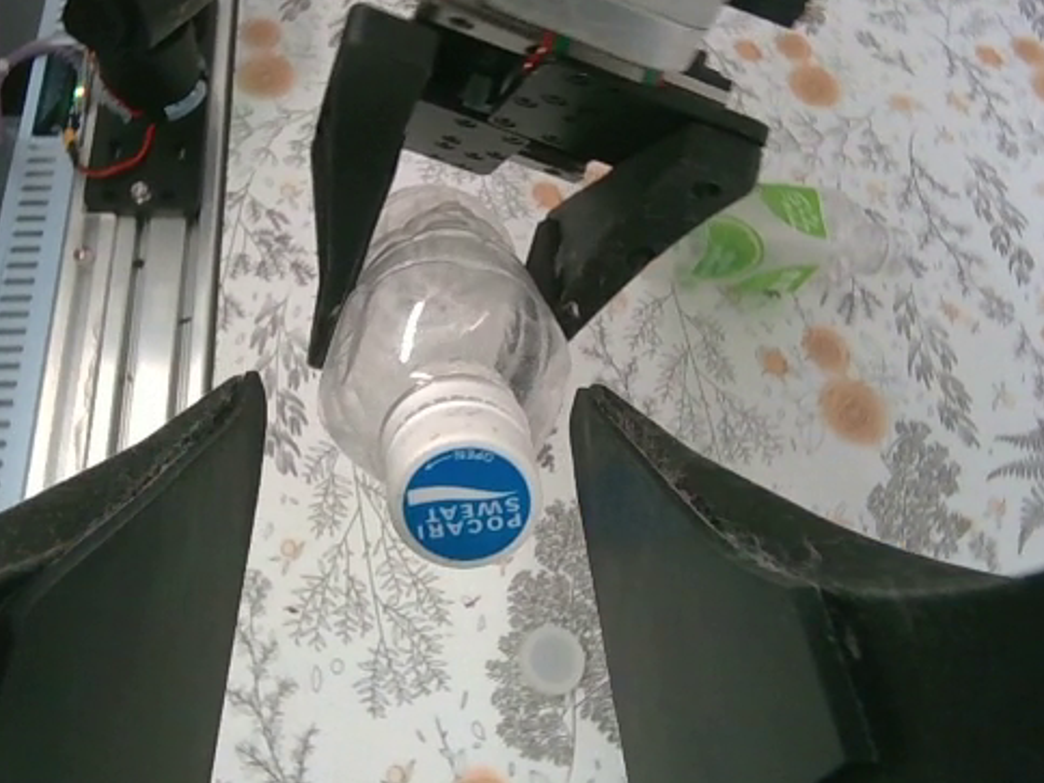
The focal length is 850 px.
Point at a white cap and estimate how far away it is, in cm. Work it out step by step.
Location: (548, 654)
Opposite edges: (518, 660), (585, 660)
Span in the image = 585 - 518 = 67 px
Physical span ~ 3.4 cm
Distance from the camera = focal length * physical span / span in the image = 850 * 3.4 / 67 = 43.1 cm
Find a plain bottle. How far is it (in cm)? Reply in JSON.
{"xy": [436, 320], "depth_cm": 19.8}
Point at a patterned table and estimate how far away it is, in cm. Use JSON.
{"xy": [356, 684], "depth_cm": 41.1}
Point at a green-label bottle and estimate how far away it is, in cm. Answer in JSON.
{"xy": [766, 236], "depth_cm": 49.3}
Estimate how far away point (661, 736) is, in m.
0.093
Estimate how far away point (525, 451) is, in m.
0.161
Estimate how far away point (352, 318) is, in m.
0.216
